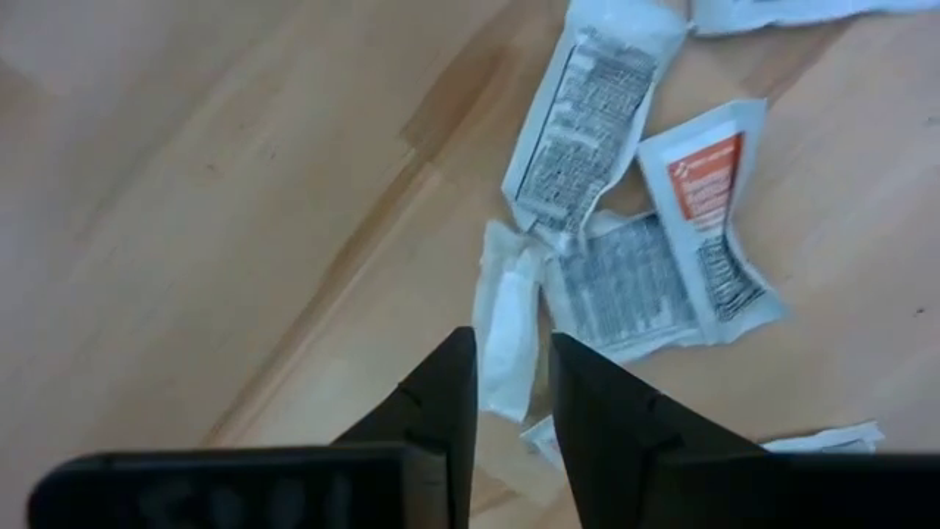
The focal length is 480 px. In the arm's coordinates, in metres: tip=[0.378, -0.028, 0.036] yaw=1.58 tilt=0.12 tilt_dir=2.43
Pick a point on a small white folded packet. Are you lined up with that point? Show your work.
Small white folded packet: pixel (511, 318)
Going straight down, the gripper lands at: (504, 316)
Gap right in the image ≈ 0.002 m
Gap up in the image ≈ -0.001 m
Image right, in the arm's axes = (cos(yaw), sin(yaw)) = (cos(1.58), sin(1.58)) = (-0.009, 1.000)
Image up, in the arm's axes = (-sin(yaw), cos(yaw)) = (-1.000, -0.009)
Move = gap right × image right + gap up × image up = 0.002 × (-0.009, 1.000) + (-0.001) × (-1.000, -0.009) = (0.001, 0.002) m
Target = tip + move = (0.378, -0.028) + (0.001, 0.002) = (0.379, -0.026) m
Distance to move = √(0.001² + 0.002²) = 0.002 m
Lined up (within 0.02 m)? 0.002 < 0.02, so yes
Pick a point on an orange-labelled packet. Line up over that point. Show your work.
Orange-labelled packet: pixel (710, 206)
Going straight down, the gripper lands at: (504, 316)
Gap right in the image ≈ 0.053 m
Gap up in the image ≈ 0.031 m
Image right, in the arm's axes = (cos(yaw), sin(yaw)) = (cos(1.58), sin(1.58)) = (-0.009, 1.000)
Image up, in the arm's axes = (-sin(yaw), cos(yaw)) = (-1.000, -0.009)
Move = gap right × image right + gap up × image up = 0.053 × (-0.009, 1.000) + 0.031 × (-1.000, -0.009) = (-0.031, 0.053) m
Target = tip + move = (0.378, -0.028) + (-0.031, 0.053) = (0.347, 0.025) m
Distance to move = √((-0.031)² + 0.053²) = 0.061 m
Already lined up (within 0.02 m)? 0.061 ≥ 0.02, so no
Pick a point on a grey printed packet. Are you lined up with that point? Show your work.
Grey printed packet: pixel (629, 284)
Going straight down, the gripper lands at: (504, 316)
Gap right in the image ≈ 0.034 m
Gap up in the image ≈ 0.009 m
Image right, in the arm's axes = (cos(yaw), sin(yaw)) = (cos(1.58), sin(1.58)) = (-0.009, 1.000)
Image up, in the arm's axes = (-sin(yaw), cos(yaw)) = (-1.000, -0.009)
Move = gap right × image right + gap up × image up = 0.034 × (-0.009, 1.000) + 0.009 × (-1.000, -0.009) = (-0.009, 0.034) m
Target = tip + move = (0.378, -0.028) + (-0.009, 0.034) = (0.369, 0.006) m
Distance to move = √((-0.009)² + 0.034²) = 0.035 m
Lined up (within 0.02 m)? 0.035 ≥ 0.02, so no
